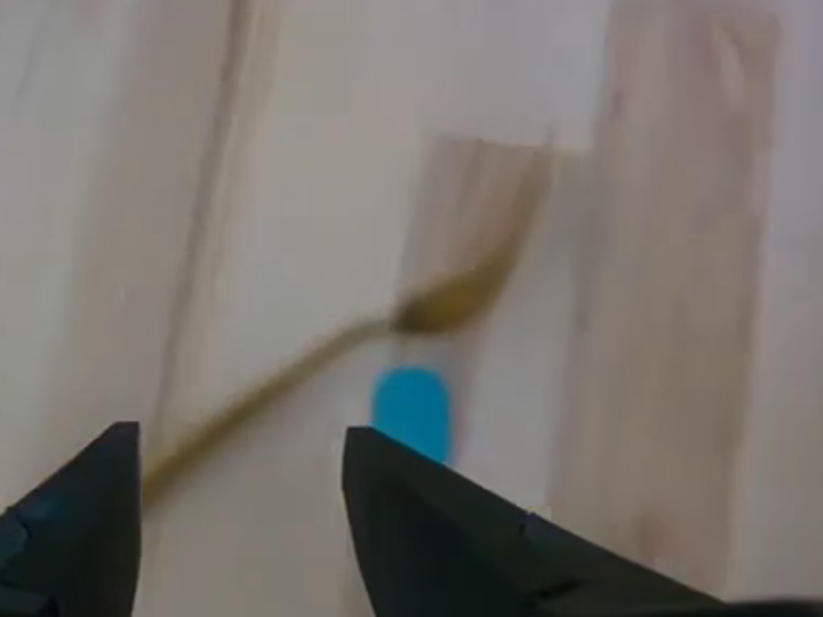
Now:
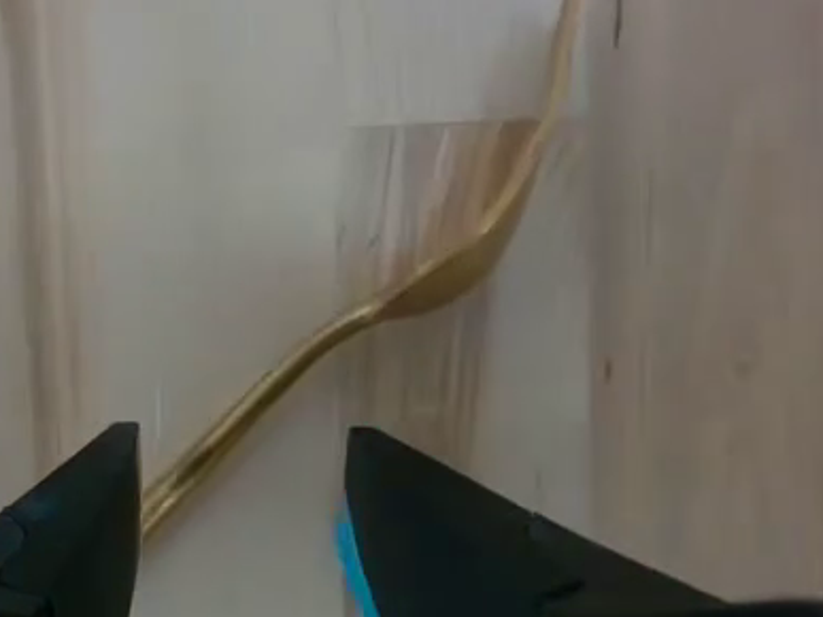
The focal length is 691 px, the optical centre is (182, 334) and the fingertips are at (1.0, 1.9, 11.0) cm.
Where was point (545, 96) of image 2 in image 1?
[562, 144]
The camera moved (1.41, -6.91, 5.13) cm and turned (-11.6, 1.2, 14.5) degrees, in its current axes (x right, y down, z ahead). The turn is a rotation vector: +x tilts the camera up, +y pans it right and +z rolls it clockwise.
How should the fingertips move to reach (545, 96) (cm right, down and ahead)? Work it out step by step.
In image 1: (562, 144)
Lens distortion: small
Corrected for the turn = (562, 144) rotated by (11.6, -1.2, -14.5) degrees = (496, -112)
Parallax in y = -112 - 96 = -208 px
Pixels from centre = -112 - 334 = -446 px
Depth = (focal length * move down - pixels from centre * move ahead) / parallax = (691 * (-6.91) - (-446) * 5.13) / (-208) = (-4774.81 - (-2287.98)) / (-208) = -2486.83 / (-208) = 12.0 cm
Right of the camera = (x - centre x) * depth / focal length = (545 - 182) * 12.0 / 691 = 6.3 cm
Down from the camera = (y - centre y) * depth / focal length = (96 - 334) * 12.0 / 691 = -4.1 cm
From the fingertips = (right, down, depth) - fingertips = (6.3, -4.1, 12.0) - (1.0, 1.9, 11.0) = (5.3, -6.0, 1.0) cm
Between the fingers? no
